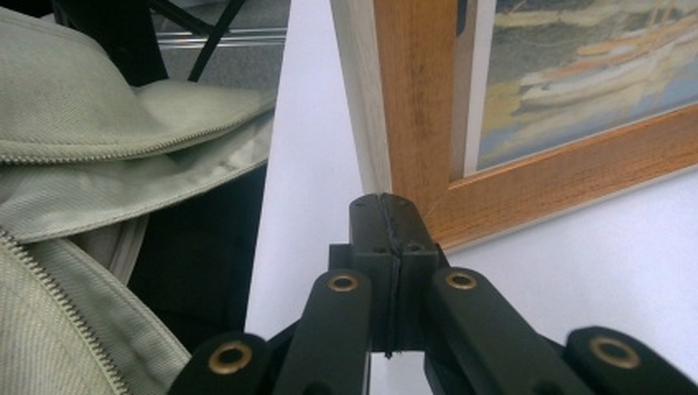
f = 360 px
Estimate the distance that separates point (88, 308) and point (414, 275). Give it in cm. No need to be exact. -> 16
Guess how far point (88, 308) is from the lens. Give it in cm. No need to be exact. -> 16
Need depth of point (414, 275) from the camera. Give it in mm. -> 76
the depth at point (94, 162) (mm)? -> 188
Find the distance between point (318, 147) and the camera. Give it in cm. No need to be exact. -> 17
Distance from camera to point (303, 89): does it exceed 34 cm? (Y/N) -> N
